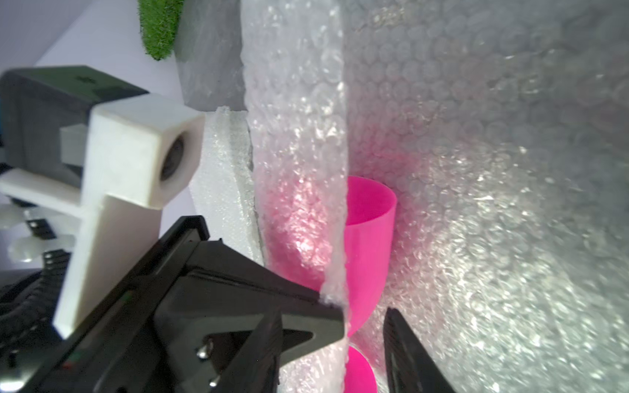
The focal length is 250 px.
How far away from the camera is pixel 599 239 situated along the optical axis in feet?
0.31

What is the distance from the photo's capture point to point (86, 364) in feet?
0.28

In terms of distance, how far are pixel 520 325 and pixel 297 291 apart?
11.6 cm

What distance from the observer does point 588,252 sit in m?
0.10

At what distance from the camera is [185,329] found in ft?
0.33

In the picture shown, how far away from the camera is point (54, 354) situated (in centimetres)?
9.1

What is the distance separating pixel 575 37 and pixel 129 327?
193 millimetres

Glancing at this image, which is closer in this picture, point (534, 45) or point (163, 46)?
point (534, 45)

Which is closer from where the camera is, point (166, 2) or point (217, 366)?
point (217, 366)

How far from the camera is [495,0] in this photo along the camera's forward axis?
0.10 meters

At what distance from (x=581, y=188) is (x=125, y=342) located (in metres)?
0.18

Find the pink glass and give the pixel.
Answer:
[370, 236]

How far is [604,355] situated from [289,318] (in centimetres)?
13.5

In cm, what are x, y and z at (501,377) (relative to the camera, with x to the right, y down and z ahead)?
(10.6, 9.5, 13.8)

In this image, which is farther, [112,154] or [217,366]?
[217,366]

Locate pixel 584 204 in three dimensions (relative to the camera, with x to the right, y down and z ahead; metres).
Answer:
(0.111, 0.003, 0.095)

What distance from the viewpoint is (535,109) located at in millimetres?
100

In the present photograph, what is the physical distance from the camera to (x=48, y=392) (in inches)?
3.23
